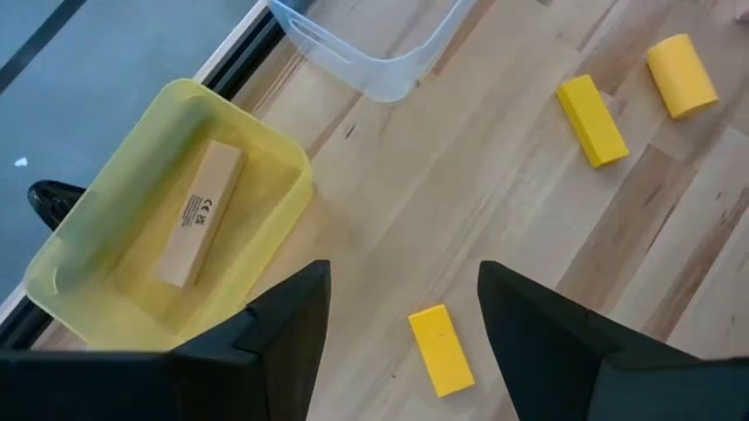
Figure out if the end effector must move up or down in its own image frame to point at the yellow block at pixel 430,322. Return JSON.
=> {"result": "down"}
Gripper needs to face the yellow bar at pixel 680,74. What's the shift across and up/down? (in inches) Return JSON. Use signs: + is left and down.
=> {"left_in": -9.0, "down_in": -2.3}
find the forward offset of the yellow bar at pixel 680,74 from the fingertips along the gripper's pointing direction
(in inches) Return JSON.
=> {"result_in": 8.7}
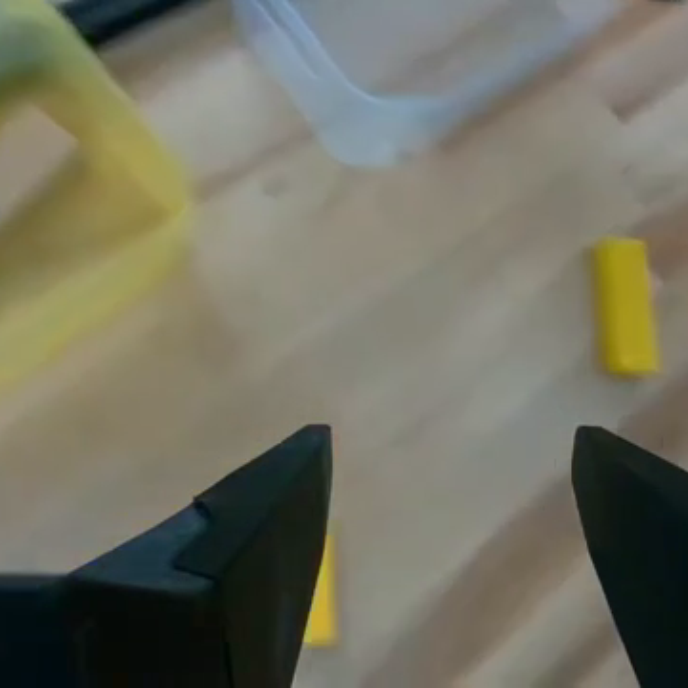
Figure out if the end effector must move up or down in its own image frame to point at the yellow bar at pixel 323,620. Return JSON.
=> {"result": "down"}
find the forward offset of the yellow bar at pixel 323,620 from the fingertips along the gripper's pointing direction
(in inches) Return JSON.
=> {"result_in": 4.9}
